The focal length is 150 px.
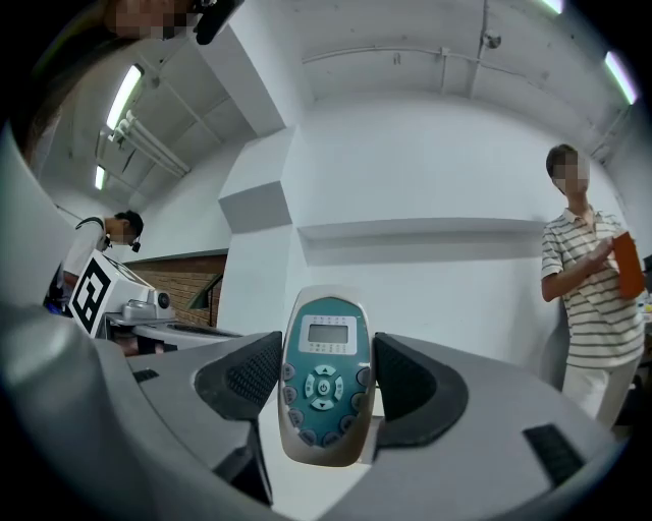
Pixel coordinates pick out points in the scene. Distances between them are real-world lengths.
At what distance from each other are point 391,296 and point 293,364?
68.9 centimetres

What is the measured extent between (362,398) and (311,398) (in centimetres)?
2.8

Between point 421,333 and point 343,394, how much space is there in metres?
0.718

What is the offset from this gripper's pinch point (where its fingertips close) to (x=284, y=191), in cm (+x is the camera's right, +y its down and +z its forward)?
(-18.4, -34.9, 53.0)

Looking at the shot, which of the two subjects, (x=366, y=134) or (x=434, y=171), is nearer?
(x=434, y=171)

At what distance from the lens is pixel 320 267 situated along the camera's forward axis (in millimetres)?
815

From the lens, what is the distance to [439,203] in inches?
23.17

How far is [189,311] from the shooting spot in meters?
0.999

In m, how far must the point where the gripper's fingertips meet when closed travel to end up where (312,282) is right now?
0.701

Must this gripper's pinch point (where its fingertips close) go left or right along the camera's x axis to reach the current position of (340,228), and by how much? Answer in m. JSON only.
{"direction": "right", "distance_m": 0.069}

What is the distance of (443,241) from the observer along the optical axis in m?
0.686

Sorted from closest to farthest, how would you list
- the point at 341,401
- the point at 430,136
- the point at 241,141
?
the point at 341,401 < the point at 430,136 < the point at 241,141

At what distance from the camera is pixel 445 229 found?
0.659 meters

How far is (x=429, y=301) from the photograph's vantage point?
2.051 ft

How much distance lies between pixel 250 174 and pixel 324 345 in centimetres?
87.9

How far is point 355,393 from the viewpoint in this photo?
0.068 metres

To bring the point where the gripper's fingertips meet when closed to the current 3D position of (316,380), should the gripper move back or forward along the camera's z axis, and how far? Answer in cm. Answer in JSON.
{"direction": "back", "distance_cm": 3.3}

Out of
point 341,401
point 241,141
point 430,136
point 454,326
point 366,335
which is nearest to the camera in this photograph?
point 341,401

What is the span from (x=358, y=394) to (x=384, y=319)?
67.0cm

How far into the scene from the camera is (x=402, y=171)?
2.251 ft

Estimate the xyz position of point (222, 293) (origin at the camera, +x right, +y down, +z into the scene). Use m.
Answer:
(-0.555, 0.185, 0.707)

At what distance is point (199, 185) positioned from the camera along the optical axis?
1.344 metres

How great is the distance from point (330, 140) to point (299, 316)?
3.819ft

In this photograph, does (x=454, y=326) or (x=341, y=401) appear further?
(x=454, y=326)

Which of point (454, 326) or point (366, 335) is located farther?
point (454, 326)

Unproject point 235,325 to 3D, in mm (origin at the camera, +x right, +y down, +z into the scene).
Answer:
(-434, 315, 628)

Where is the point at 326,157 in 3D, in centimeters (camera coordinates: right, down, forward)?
(-0.9, -62.4, 84.6)
